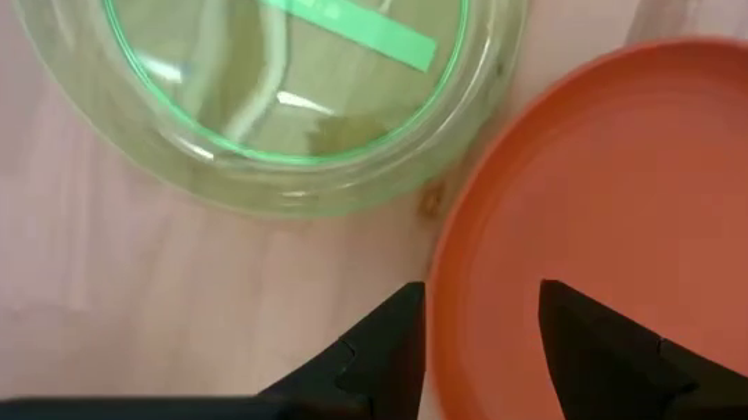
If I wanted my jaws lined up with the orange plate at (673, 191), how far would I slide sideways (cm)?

9.1 right

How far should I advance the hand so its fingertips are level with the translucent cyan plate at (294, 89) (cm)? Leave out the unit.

7.0

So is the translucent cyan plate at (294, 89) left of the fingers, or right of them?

left

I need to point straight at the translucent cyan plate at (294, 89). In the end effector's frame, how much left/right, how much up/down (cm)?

6.2 left and 4.7 up

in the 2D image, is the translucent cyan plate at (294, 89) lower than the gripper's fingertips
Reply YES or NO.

NO

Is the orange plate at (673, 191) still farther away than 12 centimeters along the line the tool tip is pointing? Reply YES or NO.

NO

